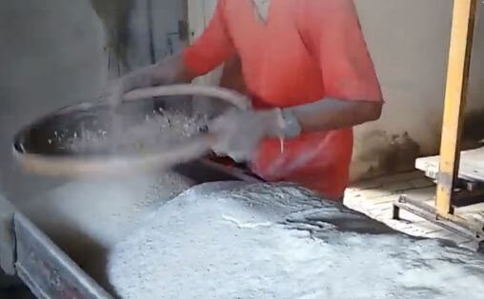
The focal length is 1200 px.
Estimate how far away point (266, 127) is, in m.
2.931
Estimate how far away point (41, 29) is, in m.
2.876
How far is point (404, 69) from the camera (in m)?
2.953
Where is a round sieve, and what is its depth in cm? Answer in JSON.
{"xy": [120, 121], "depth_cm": 295.2}
